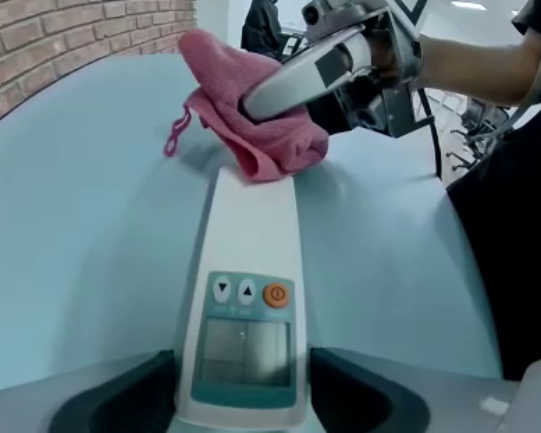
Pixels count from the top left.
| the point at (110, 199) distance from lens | 131 millimetres. |
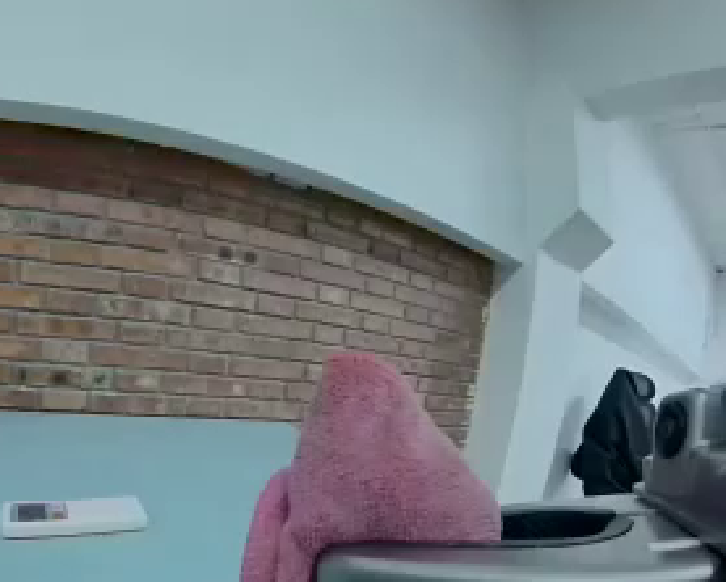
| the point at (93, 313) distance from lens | 746 millimetres. |
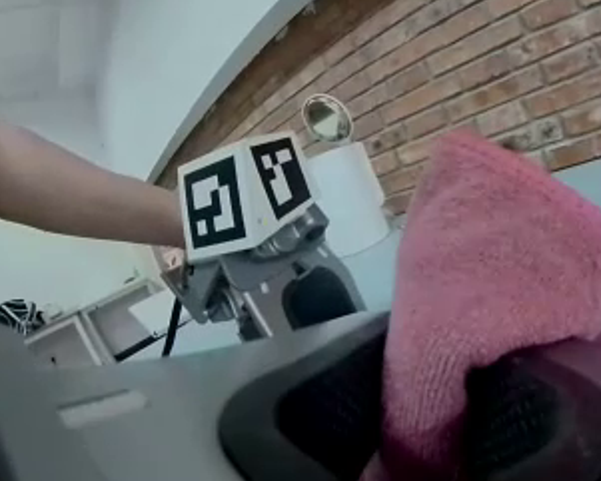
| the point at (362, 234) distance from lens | 615 millimetres. |
